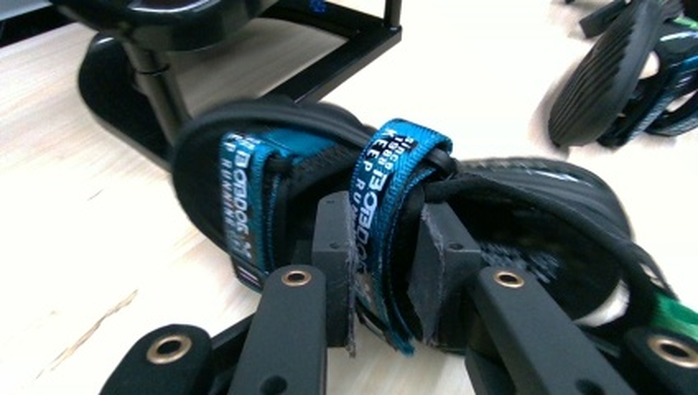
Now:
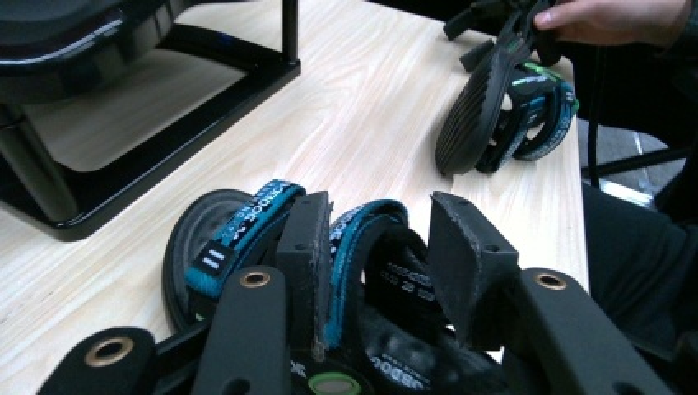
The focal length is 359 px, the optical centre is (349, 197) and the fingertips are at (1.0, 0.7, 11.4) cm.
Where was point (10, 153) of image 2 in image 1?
[155, 99]
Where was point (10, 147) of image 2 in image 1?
[155, 93]
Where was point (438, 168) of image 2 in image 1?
[552, 139]
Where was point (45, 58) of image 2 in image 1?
[189, 8]
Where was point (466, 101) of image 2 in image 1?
[596, 62]
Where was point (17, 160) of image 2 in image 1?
[159, 105]
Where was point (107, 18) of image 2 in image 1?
out of view
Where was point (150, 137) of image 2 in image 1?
[260, 97]
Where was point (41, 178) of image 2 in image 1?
[174, 124]
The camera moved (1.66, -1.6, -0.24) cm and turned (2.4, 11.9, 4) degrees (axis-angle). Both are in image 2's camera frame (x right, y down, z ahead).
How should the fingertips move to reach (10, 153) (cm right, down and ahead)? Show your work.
Match in image 1: (155, 99)
Lens distortion: small
Corrected for the turn = (155, 99) rotated by (-2.4, -11.9, -4) degrees = (40, 120)
Shift in y = 120 - 153 = -33 px
Pixels from centre = 120 - 197 = -77 px
Depth = (focal length * move down - pixels from centre * move ahead) / shift = (359 * (-1.6) - (-77) * (-0.24)) / (-33) = (-574.4 - 18.48) / (-33) = -592.88 / (-33) = 18.0 cm
Right of the camera ~ -17.2 cm
Down from the camera ~ -2.2 cm
Offset = (right, down, depth) - fingertips = (-17.2, -2.2, 18.0) - (1.0, 0.7, 11.4) = (-18.2, -2.9, 6.6) cm
Between the fingers? no
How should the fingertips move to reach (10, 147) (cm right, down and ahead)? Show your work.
Match in image 1: (155, 93)
Lens distortion: small
Corrected for the turn = (155, 93) rotated by (-2.4, -11.9, -4) degrees = (40, 113)
Shift in y = 113 - 147 = -34 px
Pixels from centre = 113 - 197 = -84 px
Depth = (focal length * move down - pixels from centre * move ahead) / shift = (359 * (-1.6) - (-84) * (-0.24)) / (-34) = (-574.4 - 20.16) / (-34) = -594.56 / (-34) = 17.5 cm
Right of the camera ~ -16.7 cm
Down from the camera ~ -2.5 cm
Offset = (right, down, depth) - fingertips = (-16.7, -2.5, 17.5) - (1.0, 0.7, 11.4) = (-17.7, -3.2, 6.1) cm
Between the fingers? no
